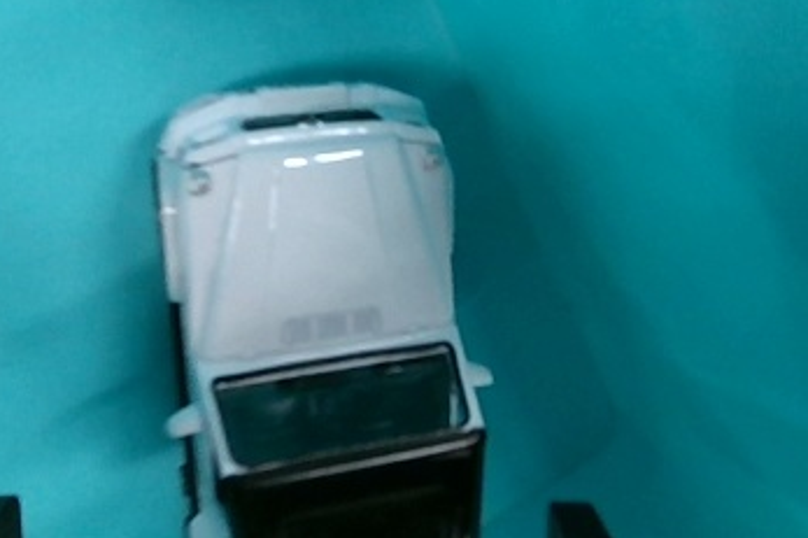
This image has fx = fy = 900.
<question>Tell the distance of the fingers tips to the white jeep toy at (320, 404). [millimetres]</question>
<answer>31</answer>
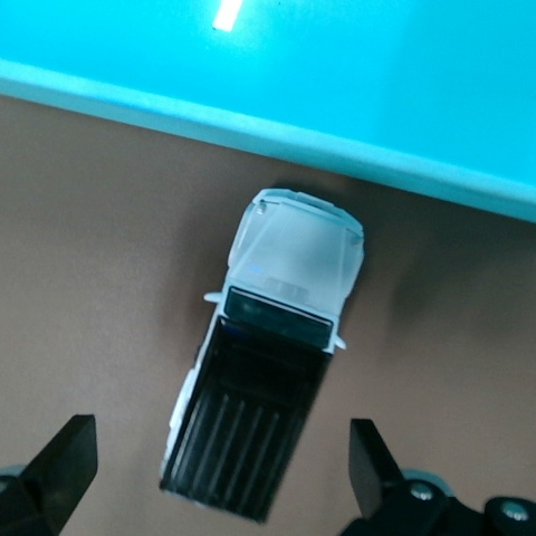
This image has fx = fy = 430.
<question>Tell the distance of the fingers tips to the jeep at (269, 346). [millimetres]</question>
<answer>40</answer>
